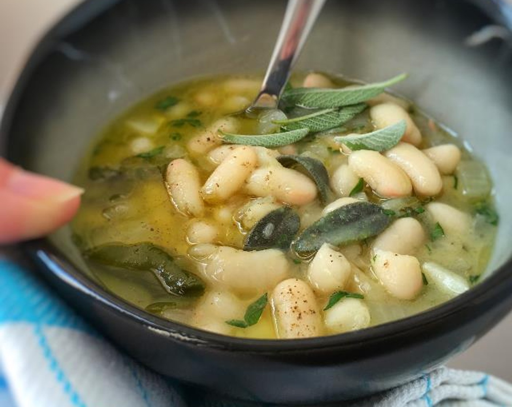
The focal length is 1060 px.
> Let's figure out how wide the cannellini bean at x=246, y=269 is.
0.011 m
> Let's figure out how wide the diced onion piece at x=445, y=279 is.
0.006 m
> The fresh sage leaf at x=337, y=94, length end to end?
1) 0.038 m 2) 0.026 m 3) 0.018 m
1) 0.038 m
